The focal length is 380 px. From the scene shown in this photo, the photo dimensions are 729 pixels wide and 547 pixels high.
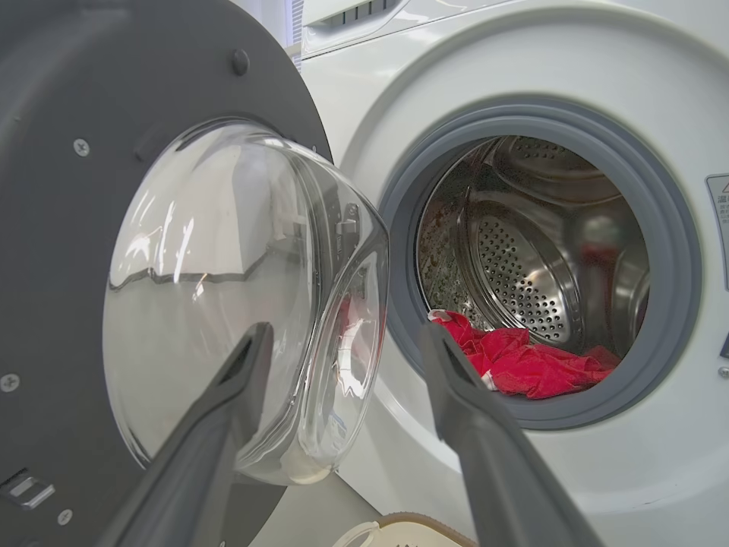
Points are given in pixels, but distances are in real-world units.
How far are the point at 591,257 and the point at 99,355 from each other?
70.3 centimetres

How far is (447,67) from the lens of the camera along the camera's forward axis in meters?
0.35

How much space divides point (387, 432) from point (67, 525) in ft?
1.37

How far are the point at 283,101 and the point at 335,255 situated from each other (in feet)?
0.43

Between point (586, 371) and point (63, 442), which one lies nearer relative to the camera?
point (63, 442)

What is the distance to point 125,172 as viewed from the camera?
17.3 centimetres

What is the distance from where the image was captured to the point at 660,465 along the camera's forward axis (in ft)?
1.02

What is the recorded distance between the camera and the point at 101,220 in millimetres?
165

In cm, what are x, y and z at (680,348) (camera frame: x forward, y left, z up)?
(28.7, -23.5, -5.6)

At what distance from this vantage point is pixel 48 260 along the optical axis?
0.15 metres

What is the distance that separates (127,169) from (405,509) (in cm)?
56.3

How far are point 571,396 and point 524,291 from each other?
39.0cm

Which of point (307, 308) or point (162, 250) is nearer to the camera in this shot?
point (162, 250)

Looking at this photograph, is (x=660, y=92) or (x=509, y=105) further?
(x=509, y=105)

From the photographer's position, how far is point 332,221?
0.865 ft

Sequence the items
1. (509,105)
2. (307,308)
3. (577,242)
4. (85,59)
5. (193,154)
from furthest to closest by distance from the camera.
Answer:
1. (577,242)
2. (509,105)
3. (307,308)
4. (193,154)
5. (85,59)

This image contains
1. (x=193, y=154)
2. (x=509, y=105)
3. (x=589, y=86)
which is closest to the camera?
(x=193, y=154)

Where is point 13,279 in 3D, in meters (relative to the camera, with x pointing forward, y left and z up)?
(0.134, 0.142, -0.003)

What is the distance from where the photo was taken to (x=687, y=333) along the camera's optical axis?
0.926 feet

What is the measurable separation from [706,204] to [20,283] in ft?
1.29

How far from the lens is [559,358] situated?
1.400 ft

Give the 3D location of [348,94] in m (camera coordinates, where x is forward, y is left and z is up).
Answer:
(0.434, 0.020, 0.212)

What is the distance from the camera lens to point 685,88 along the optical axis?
0.25m
